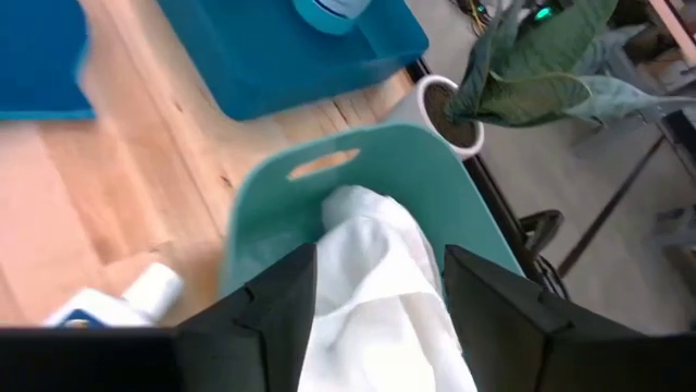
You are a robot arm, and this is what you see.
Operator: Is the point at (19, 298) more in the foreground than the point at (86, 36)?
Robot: Yes.
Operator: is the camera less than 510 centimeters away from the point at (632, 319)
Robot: Yes.
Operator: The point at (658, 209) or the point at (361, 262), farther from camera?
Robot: point at (658, 209)
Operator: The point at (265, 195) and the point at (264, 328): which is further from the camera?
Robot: point at (265, 195)
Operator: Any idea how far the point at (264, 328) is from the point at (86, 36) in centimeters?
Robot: 31.2
